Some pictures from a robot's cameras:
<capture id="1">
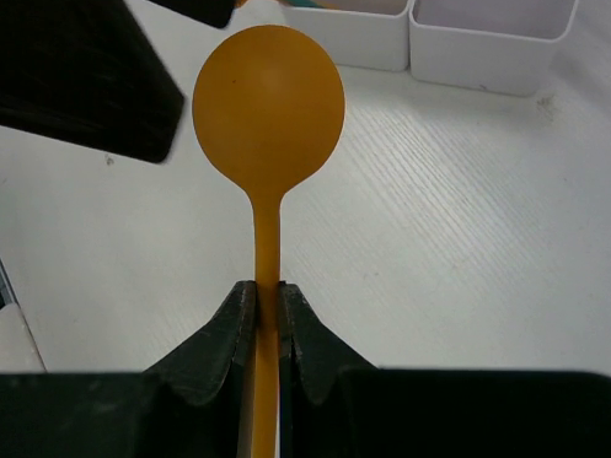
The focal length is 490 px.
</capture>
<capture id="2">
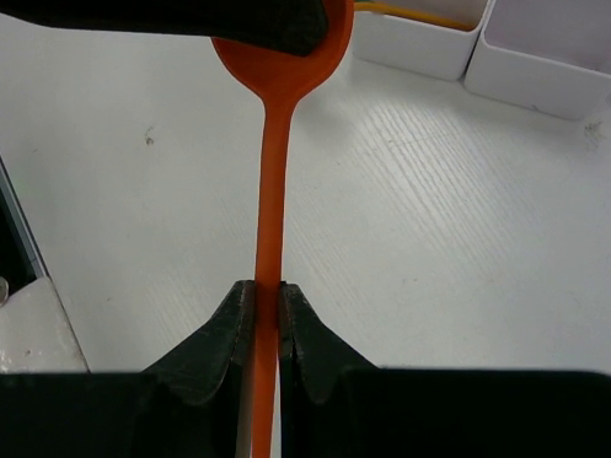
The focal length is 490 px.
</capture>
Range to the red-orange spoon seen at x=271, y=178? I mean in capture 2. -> Depth: 5.2 inches.
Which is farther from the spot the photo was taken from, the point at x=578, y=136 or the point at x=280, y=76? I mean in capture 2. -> The farther one is the point at x=578, y=136.
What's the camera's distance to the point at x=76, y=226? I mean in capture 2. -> It's 16.5 inches away.
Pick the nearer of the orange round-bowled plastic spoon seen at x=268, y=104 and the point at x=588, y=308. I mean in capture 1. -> The orange round-bowled plastic spoon seen at x=268, y=104, it seems.
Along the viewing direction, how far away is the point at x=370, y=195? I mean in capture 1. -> Maybe 14.5 inches.
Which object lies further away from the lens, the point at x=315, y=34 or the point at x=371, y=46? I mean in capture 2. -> My answer is the point at x=371, y=46.
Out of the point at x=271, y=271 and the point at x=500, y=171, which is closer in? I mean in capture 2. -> The point at x=271, y=271, I think.
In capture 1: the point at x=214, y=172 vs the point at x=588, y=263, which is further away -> The point at x=214, y=172.
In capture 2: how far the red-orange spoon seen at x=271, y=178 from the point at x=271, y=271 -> Roughly 1.1 inches in a straight line.
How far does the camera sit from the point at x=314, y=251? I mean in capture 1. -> Estimated at 14.4 inches.
